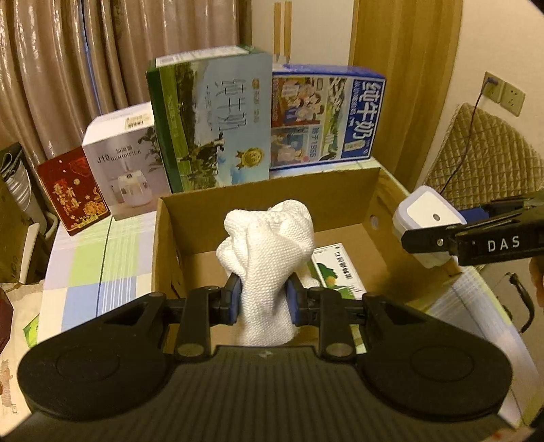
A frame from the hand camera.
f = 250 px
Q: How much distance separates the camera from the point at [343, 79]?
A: Approximately 44.2 centimeters
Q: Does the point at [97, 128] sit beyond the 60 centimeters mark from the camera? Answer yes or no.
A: No
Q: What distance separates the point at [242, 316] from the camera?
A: Approximately 12.2 centimeters
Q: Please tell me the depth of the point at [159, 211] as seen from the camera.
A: Approximately 28.8 centimeters
